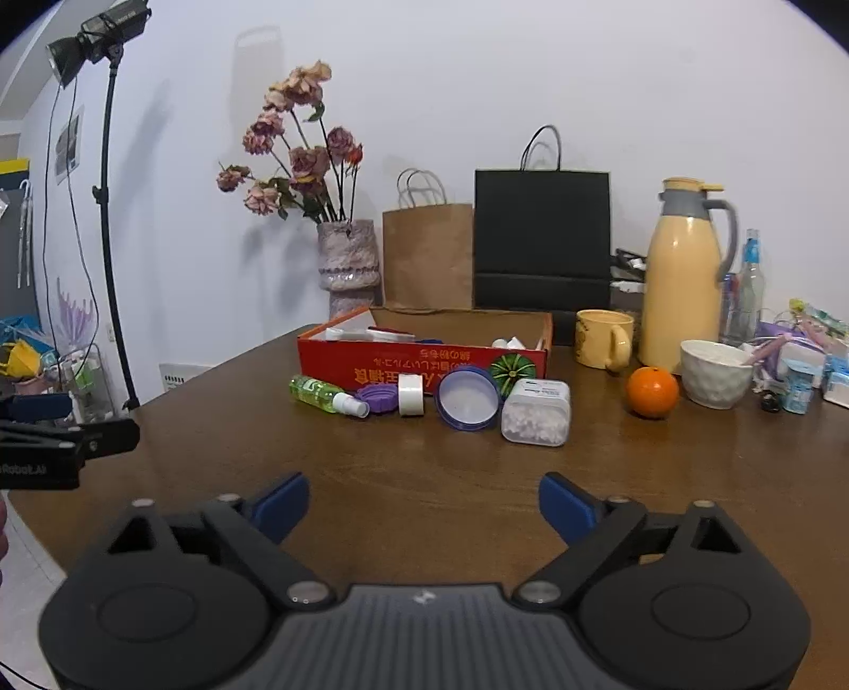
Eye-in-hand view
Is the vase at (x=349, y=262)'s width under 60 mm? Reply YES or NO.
NO

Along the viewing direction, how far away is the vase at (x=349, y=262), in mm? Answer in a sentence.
The scene depth at the vase at (x=349, y=262) is 781 mm.

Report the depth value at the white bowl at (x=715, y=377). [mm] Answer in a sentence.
The distance between the camera and the white bowl at (x=715, y=377) comes out to 397 mm.

